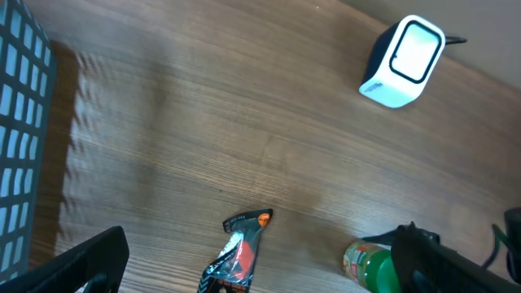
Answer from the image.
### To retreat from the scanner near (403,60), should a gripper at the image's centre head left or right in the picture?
Left

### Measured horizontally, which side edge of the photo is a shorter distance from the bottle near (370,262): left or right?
Right

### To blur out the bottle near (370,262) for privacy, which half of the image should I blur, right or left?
Right

